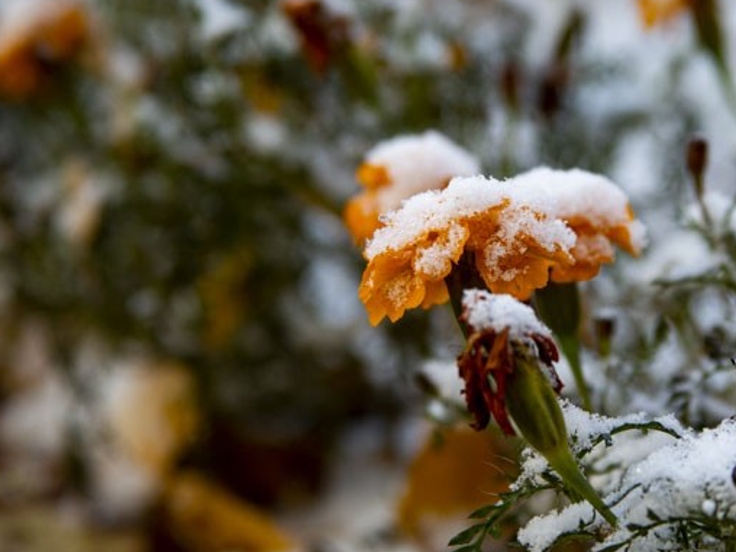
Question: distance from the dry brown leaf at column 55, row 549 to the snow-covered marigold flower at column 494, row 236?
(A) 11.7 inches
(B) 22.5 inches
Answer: (A)

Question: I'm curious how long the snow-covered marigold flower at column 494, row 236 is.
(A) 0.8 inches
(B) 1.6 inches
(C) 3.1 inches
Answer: (B)

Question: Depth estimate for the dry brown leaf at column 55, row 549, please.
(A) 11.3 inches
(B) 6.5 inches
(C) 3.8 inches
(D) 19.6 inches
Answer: (D)

